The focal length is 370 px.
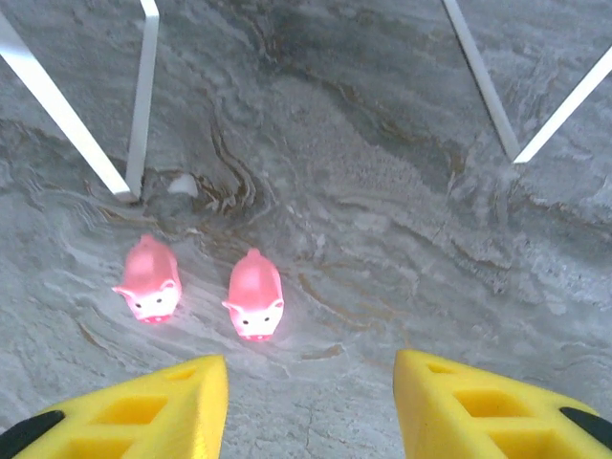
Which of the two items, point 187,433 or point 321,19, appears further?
point 321,19

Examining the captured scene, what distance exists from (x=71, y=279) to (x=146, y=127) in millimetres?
124

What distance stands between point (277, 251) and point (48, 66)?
262 millimetres

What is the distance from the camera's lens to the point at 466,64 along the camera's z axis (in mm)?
326

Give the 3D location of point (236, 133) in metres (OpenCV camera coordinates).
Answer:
(-0.054, -0.074, 0.286)

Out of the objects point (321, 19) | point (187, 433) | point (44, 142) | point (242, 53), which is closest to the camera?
point (187, 433)

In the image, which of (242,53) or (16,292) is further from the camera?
(242,53)

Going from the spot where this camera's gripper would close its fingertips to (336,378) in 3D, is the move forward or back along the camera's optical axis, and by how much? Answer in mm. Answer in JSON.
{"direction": "forward", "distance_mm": 117}

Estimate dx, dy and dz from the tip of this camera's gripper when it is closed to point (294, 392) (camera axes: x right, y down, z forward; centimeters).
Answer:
(-0.8, 5.5, 11.3)

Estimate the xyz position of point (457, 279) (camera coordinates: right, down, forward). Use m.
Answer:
(0.096, 0.032, 0.238)

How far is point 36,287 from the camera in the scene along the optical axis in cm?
23.0

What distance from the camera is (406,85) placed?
0.312 m

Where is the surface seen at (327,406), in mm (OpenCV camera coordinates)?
(11, 97, 204)

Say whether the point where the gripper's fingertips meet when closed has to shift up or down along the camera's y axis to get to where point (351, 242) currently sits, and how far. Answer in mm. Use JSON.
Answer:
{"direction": "up", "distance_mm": 27}

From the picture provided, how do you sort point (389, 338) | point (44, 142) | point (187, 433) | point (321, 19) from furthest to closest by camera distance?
point (321, 19)
point (44, 142)
point (389, 338)
point (187, 433)

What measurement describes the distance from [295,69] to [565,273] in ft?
0.838

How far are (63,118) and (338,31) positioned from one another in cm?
25.2

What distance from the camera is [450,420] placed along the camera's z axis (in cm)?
6.0

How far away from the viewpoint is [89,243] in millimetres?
243

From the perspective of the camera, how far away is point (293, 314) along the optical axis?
0.226m

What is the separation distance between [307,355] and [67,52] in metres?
0.327

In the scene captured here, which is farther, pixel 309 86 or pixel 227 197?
pixel 309 86

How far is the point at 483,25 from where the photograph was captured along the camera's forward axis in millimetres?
350

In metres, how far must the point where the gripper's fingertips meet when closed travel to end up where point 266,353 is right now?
0.130

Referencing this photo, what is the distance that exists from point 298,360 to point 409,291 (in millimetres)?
80

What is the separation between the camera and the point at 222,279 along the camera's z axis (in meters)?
0.235

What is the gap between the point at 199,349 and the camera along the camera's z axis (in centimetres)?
21.6
